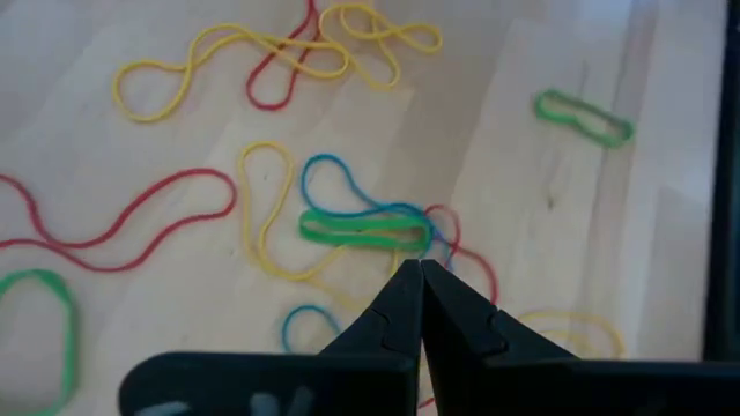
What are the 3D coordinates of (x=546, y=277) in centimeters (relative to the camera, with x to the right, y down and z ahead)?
(10.7, 4.0, 23.0)

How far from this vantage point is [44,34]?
0.214m

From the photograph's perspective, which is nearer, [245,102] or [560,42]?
[245,102]

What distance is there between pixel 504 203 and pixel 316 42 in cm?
16.3

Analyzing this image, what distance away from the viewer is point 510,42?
0.279 m

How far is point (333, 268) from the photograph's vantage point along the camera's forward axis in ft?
0.680

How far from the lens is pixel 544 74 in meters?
0.276

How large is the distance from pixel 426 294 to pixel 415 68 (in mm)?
208

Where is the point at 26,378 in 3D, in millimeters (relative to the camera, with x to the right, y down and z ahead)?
(-157, 75, 168)

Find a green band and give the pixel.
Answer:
(360, 227)

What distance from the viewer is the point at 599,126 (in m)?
0.272

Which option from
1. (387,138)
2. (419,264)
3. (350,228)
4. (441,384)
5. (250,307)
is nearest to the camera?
(441,384)

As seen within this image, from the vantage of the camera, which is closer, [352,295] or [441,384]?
[441,384]

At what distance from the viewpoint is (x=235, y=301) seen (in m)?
0.193

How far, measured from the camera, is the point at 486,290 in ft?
0.723

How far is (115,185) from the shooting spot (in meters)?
0.198

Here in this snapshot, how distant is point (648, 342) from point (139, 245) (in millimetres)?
301

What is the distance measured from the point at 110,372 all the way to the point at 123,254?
0.056 metres
